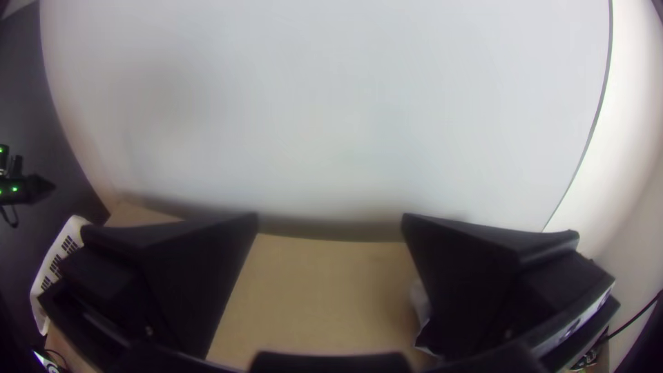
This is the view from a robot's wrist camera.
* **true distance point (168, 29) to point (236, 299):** 59 cm
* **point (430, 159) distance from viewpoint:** 48 cm
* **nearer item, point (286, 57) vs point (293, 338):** point (293, 338)
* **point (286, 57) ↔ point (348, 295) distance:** 44 cm
